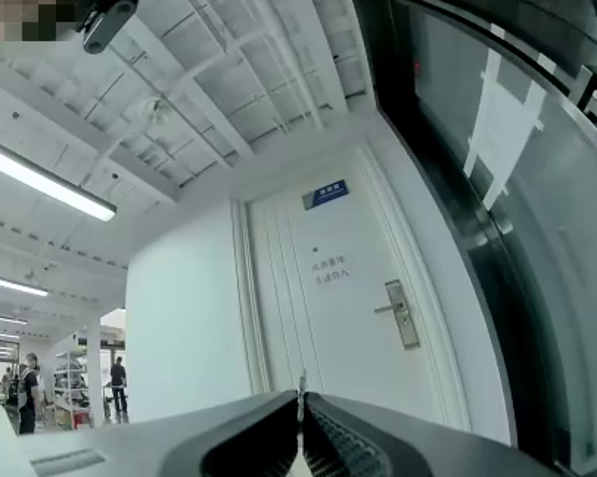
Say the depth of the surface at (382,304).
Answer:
about 991 mm
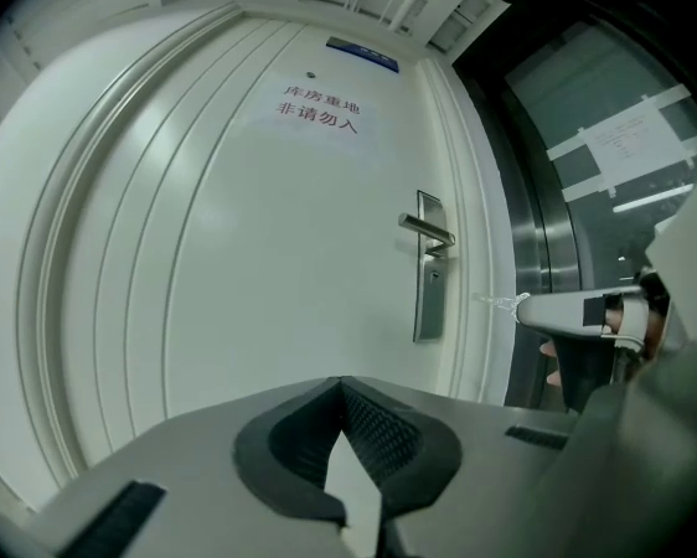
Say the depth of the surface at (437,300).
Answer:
about 363 mm
